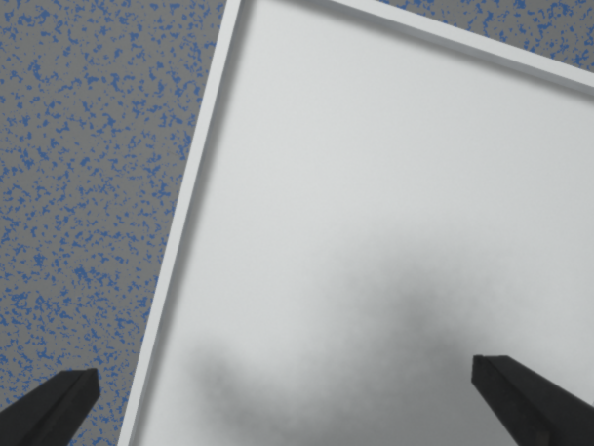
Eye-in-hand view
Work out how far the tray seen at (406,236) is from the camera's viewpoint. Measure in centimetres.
16 cm
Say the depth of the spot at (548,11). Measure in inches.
6 in
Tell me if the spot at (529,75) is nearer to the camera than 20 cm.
yes
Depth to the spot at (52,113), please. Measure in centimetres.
15 cm
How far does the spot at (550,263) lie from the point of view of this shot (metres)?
0.17 m
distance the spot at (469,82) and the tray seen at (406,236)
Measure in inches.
2 in
